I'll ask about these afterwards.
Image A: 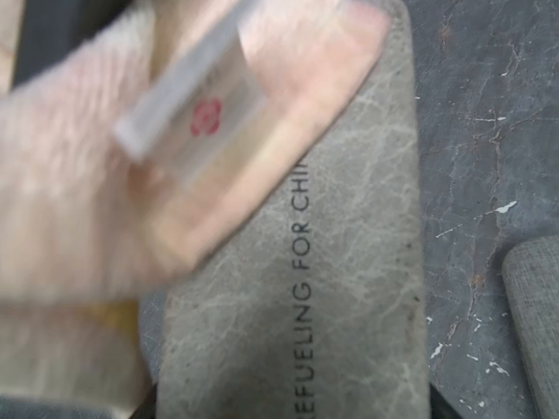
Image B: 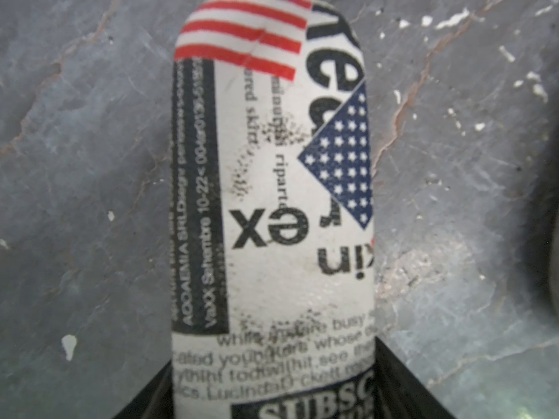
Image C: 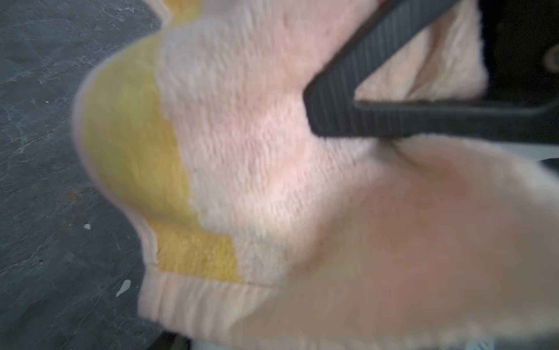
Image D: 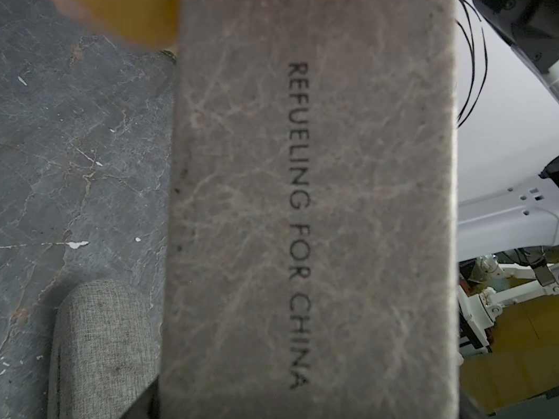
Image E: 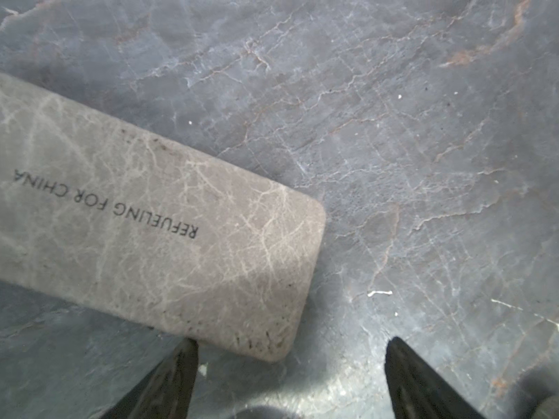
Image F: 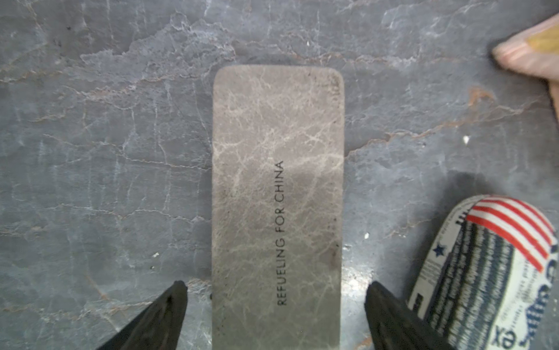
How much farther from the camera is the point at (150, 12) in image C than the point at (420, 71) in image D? 0.203 metres
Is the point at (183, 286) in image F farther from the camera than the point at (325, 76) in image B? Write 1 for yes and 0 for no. 1
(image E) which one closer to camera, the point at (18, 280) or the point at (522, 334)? The point at (18, 280)
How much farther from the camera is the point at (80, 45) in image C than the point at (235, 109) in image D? 0.138 metres
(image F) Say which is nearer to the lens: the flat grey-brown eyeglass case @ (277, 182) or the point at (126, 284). The flat grey-brown eyeglass case @ (277, 182)
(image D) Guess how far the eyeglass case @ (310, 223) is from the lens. 0.075 metres
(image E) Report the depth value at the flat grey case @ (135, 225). 0.095 metres
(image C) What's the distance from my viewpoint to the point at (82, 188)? 0.163 metres
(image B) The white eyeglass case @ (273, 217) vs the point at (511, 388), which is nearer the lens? The white eyeglass case @ (273, 217)
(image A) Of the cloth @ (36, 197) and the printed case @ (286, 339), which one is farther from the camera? The printed case
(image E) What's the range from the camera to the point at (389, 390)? 0.086 metres
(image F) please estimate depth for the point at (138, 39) 0.124 metres
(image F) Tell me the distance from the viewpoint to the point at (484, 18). 0.132 metres
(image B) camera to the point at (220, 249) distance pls 0.061 metres
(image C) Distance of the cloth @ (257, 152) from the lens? 0.055 metres
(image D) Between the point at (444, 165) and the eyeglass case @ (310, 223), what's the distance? 0.030 metres
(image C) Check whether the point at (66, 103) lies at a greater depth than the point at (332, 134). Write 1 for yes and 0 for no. 1
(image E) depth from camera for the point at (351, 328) 0.128 metres
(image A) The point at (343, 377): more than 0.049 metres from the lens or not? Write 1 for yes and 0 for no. 1
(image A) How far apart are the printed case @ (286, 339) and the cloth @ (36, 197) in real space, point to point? 0.055 metres
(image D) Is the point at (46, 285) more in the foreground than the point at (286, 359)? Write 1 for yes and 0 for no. 0
